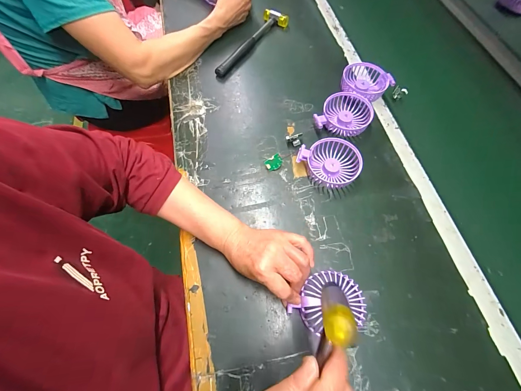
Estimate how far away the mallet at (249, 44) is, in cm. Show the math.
Edge pixels: (214, 72), (286, 15)
Physical size ~ 21.2 cm
Size in pixels = sqrt((286 - 214)**2 + (72 - 15)**2) = 92 px
Focal length ~ 250 px
Distance = focal length * physical size / size in pixels = 250 * 21.2 / 92 = 57.6 cm
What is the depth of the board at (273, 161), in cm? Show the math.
Edge pixels: (266, 168), (281, 158)
Physical size ~ 3.3 cm
Size in pixels = sqrt((281 - 266)**2 + (168 - 158)**2) = 18 px
Distance = focal length * physical size / size in pixels = 250 * 3.3 / 18 = 45.8 cm
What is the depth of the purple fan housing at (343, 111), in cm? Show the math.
Edge pixels: (313, 115), (374, 115)
Physical size ~ 11.7 cm
Size in pixels = 374 - 313 = 61 px
Distance = focal length * physical size / size in pixels = 250 * 11.7 / 61 = 48.0 cm
